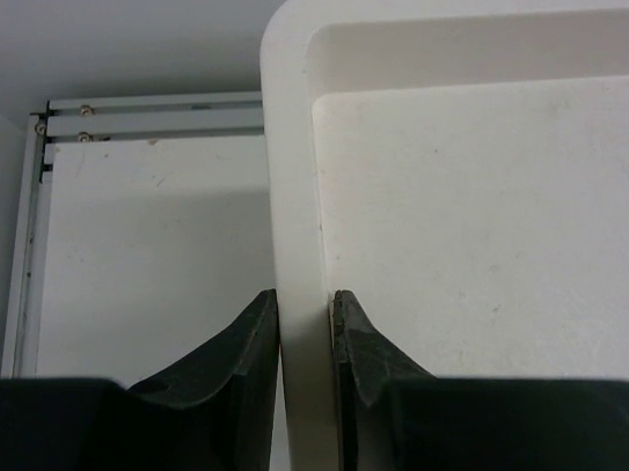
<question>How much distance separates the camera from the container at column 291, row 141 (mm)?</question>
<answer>It's 144 millimeters away.</answer>
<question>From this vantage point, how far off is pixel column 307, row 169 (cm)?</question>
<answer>About 14.2 centimeters from the camera.</answer>
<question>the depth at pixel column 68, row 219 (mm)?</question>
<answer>Roughly 410 millimeters.</answer>
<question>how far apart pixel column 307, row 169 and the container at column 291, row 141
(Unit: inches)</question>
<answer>Close to 0.4 inches.</answer>
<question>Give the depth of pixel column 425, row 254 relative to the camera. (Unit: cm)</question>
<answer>Looks like 16.9 centimeters.</answer>
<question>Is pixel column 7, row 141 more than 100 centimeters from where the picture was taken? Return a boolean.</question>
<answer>False</answer>
